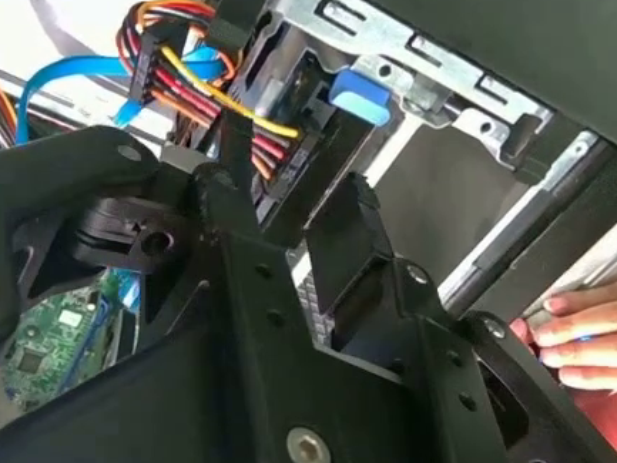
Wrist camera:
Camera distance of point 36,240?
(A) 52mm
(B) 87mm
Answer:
B
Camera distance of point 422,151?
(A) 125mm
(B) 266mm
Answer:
B
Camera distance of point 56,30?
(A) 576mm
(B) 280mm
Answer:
B
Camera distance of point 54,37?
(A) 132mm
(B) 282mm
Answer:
B
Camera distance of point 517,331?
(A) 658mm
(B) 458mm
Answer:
B
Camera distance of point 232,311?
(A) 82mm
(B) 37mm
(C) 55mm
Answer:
A
